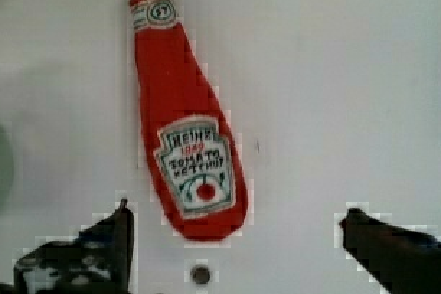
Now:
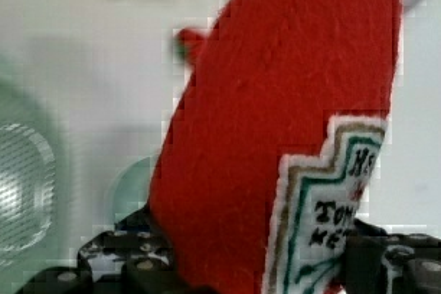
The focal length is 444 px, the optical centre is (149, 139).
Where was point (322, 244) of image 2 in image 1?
moved
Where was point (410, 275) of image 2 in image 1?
on the gripper
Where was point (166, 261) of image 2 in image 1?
on the gripper
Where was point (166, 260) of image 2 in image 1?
on the gripper
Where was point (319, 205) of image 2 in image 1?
moved
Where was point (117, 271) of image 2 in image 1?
on the gripper
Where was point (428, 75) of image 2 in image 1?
out of view
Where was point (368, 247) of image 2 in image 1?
on the gripper
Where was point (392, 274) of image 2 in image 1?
on the gripper
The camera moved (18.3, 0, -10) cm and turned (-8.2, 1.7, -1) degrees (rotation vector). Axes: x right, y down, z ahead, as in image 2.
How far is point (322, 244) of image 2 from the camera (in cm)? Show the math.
In image 1: it moved, so can't triangulate
Estimated depth ≈ 15.4 cm
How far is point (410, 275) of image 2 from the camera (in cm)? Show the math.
In image 1: it moves with the camera, so can't triangulate
Estimated depth ≈ 10.7 cm
